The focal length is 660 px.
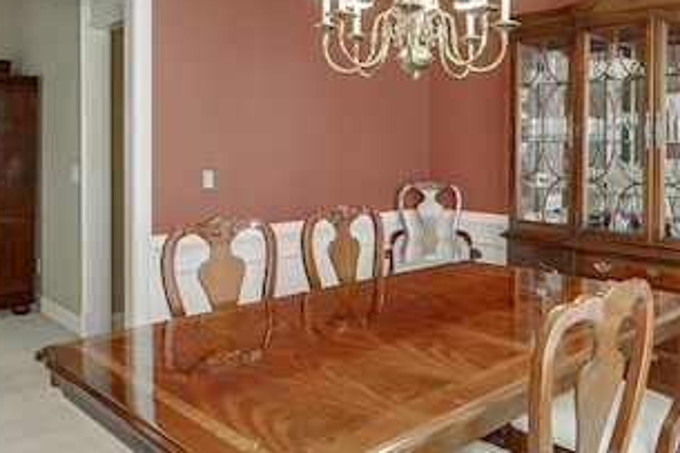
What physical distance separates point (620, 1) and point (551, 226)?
4.24 feet

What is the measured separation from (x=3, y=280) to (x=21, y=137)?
109 cm

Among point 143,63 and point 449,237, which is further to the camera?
point 449,237

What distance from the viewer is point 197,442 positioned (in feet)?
4.54

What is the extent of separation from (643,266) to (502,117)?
1465 millimetres

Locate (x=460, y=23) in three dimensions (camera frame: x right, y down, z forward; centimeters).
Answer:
(88, -148, 459)

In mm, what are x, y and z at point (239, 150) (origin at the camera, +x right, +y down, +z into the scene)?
(-562, -451, 3824)

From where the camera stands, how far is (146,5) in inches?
133

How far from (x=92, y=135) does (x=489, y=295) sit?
3151 millimetres

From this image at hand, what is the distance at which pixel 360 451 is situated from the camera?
4.31 ft

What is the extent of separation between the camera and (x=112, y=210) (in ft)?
15.4

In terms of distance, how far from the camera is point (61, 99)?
4963 mm

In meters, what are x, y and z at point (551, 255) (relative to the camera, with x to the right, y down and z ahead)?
(1.21, 0.15, 3.70)

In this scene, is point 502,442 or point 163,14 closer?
point 502,442

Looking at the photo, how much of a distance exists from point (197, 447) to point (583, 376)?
769 millimetres

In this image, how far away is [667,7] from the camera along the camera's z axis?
3.04m

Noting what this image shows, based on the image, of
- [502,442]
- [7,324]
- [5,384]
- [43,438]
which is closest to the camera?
[502,442]

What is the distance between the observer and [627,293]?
1359 mm

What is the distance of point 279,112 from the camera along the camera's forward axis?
397cm

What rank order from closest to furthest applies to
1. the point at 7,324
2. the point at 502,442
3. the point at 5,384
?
the point at 502,442 → the point at 5,384 → the point at 7,324

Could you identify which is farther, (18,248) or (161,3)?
(18,248)

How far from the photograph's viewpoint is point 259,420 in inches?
58.4

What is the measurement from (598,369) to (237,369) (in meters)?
0.91
